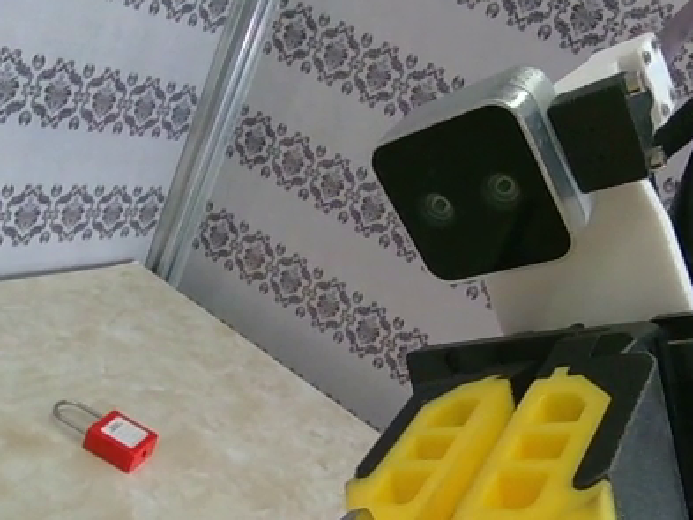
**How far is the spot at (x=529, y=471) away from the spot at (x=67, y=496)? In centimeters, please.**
About 46.0cm apart.

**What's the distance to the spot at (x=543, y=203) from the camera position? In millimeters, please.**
I'd estimate 158mm.

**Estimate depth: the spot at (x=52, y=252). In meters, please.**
Maybe 0.782m.

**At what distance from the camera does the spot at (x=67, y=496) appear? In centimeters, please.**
It's roughly 49.4cm from the lens.

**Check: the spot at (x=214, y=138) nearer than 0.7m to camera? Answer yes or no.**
no

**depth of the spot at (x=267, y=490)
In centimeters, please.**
59.2cm.

